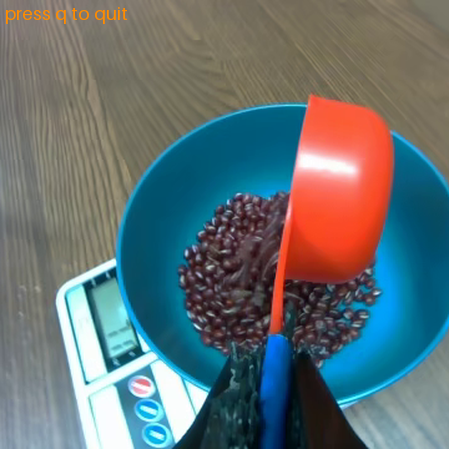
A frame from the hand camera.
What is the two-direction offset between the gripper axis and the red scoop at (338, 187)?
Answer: 16 mm to the right, then 32 mm up
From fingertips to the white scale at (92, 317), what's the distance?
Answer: about 209 mm
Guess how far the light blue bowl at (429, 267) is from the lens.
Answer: about 214 mm
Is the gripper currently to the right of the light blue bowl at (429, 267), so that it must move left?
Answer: no
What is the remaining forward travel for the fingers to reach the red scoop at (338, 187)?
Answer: about 39 mm
